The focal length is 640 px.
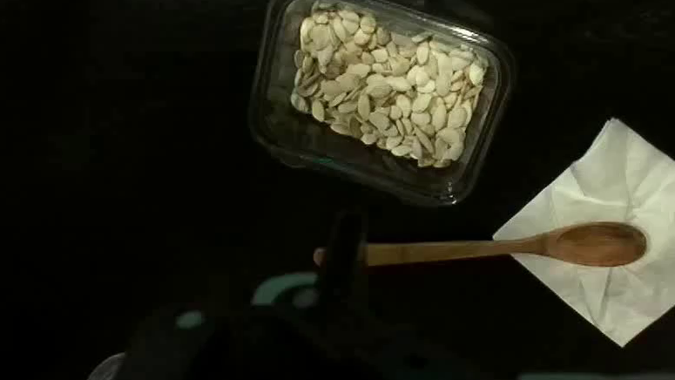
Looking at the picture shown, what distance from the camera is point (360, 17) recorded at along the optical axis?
1.612ft

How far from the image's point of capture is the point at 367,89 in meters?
0.507

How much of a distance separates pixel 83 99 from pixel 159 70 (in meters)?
0.086

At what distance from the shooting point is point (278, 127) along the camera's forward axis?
525 mm

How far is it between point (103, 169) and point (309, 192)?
8.05 inches

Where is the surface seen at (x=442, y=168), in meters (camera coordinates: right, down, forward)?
(0.084, -0.017, 0.509)

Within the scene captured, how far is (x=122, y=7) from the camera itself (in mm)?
563

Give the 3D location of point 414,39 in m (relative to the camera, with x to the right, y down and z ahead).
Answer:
(0.059, -0.116, 0.486)

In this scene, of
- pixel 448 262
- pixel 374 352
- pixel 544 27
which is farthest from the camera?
pixel 448 262

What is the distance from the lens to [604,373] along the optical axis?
60.3 centimetres

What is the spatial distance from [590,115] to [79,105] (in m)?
0.455

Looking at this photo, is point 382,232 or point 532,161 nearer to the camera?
point 532,161

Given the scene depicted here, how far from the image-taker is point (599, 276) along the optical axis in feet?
1.816

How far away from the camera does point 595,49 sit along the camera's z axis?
47.3 cm

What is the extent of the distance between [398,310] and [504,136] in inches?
8.40

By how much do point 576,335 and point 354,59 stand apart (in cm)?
33.5

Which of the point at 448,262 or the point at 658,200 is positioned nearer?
the point at 658,200

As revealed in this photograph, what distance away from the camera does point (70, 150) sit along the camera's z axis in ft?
2.110

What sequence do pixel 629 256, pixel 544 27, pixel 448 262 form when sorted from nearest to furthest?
pixel 544 27, pixel 629 256, pixel 448 262

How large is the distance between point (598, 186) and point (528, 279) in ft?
0.374

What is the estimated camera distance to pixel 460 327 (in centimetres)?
62.3

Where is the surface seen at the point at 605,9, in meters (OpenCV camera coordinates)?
(0.202, -0.136, 0.459)

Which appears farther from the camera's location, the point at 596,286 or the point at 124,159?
the point at 124,159
